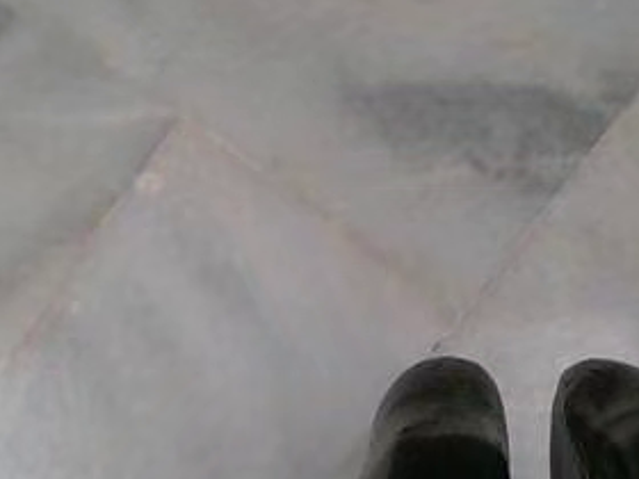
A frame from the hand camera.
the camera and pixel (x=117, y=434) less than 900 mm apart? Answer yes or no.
Yes.
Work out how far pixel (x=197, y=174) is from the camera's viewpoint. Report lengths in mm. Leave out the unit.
740
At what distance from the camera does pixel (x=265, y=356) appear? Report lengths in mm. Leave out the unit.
685
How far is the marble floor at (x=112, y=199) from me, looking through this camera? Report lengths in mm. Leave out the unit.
749
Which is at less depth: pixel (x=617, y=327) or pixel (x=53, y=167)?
pixel (x=617, y=327)
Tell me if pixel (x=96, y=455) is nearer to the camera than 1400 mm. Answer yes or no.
Yes.
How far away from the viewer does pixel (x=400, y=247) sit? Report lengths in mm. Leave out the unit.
690
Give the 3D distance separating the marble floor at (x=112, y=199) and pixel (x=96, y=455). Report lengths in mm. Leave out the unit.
201
